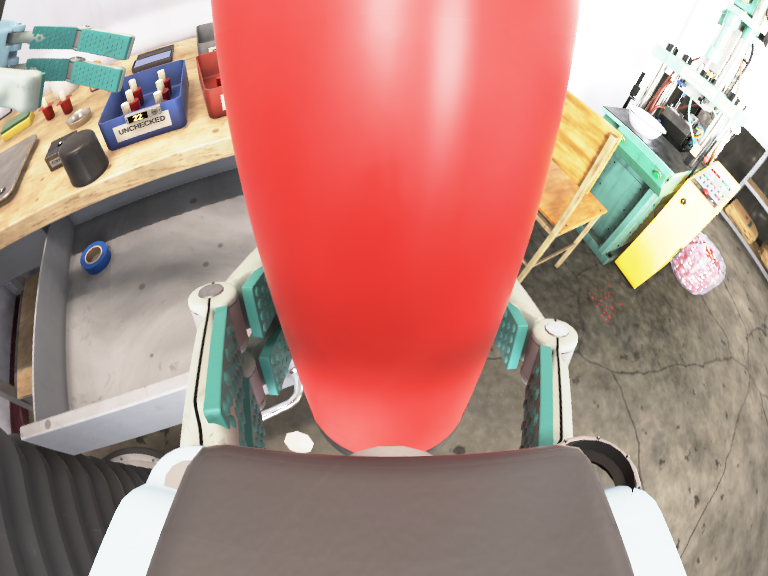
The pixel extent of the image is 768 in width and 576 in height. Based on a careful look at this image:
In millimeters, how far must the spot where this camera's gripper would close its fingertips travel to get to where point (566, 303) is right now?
1646

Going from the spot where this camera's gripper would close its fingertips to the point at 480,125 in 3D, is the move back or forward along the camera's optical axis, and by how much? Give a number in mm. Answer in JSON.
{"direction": "back", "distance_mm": 89}

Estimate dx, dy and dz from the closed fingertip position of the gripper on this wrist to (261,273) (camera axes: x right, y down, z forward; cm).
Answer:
(-3.9, -0.7, -3.1)

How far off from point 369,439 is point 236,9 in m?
0.13

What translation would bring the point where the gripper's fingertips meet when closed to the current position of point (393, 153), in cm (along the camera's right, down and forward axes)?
(-0.1, -2.2, -8.7)

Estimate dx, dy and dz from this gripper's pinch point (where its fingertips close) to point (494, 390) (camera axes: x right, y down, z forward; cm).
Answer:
(42.1, 39.0, 111.8)

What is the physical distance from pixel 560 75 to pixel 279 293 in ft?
0.24

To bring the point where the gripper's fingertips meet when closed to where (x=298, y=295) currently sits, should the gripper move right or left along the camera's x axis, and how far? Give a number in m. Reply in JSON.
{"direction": "left", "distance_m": 0.020}

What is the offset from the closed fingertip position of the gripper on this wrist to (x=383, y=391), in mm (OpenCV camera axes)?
(-2, 25, -42)

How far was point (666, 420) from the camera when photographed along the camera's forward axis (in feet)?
4.07

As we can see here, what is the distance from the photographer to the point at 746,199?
2322 millimetres

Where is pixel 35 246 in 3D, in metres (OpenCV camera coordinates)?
(-0.675, -0.080, 0.429)

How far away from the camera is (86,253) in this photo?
469mm

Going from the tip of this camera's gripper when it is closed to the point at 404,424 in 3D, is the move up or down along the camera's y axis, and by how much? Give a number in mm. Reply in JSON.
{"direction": "down", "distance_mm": 41}

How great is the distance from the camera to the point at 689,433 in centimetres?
120.8

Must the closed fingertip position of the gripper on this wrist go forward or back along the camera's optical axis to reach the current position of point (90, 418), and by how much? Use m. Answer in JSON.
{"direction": "forward", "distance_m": 0.135}

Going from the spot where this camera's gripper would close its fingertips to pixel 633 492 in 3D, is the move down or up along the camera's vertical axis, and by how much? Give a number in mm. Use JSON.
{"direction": "down", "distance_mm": 26}

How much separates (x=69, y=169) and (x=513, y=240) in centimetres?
59.4

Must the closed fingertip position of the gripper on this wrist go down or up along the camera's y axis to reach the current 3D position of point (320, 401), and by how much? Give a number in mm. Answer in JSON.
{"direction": "down", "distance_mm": 35}

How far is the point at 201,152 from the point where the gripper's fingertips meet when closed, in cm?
48.1
